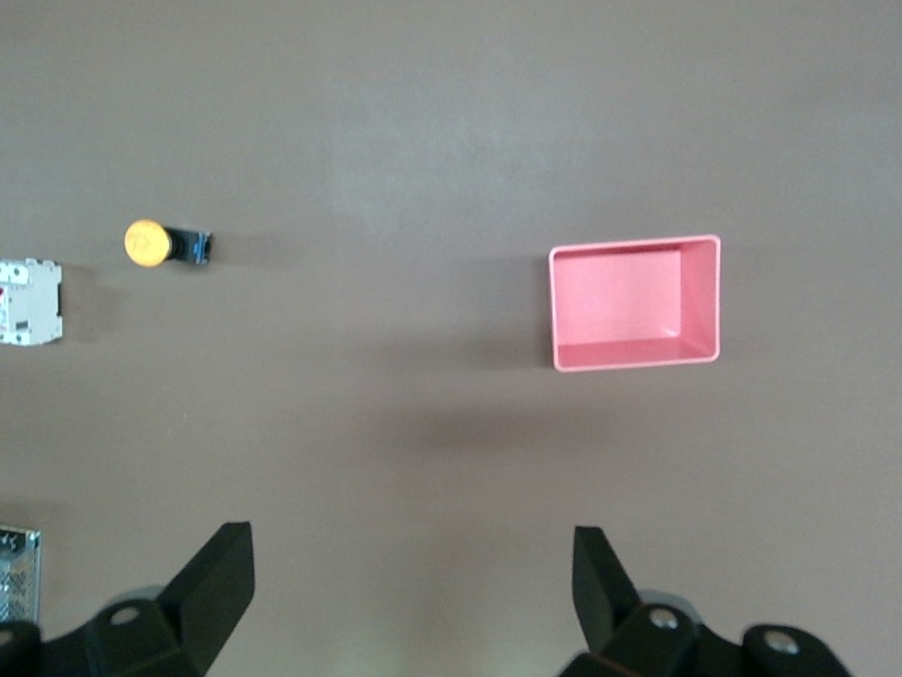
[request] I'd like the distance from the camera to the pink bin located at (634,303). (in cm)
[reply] 53.5cm
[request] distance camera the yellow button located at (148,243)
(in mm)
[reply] 465mm
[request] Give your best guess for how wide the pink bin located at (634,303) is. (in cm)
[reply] 14.9cm
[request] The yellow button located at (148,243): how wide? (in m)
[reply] 0.041m
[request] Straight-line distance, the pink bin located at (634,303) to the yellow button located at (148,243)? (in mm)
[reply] 448mm
